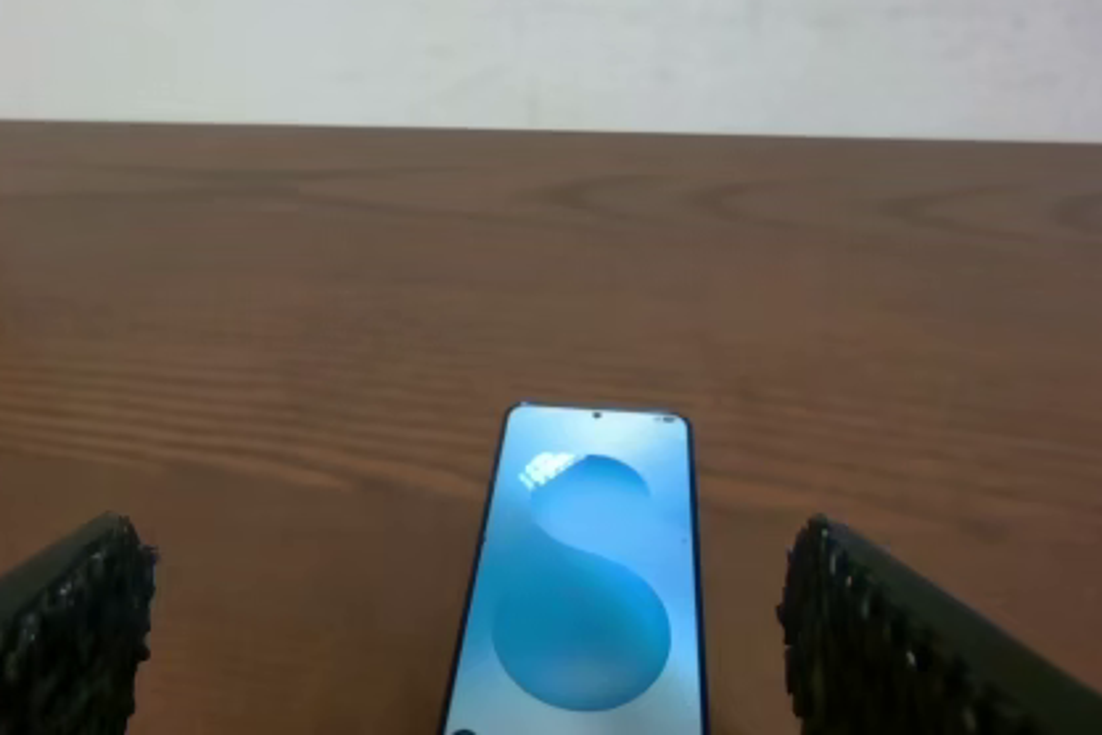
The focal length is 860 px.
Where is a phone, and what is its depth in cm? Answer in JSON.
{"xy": [577, 664], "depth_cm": 25.5}
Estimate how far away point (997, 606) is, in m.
0.274
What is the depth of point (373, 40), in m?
0.600
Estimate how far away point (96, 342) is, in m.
0.422
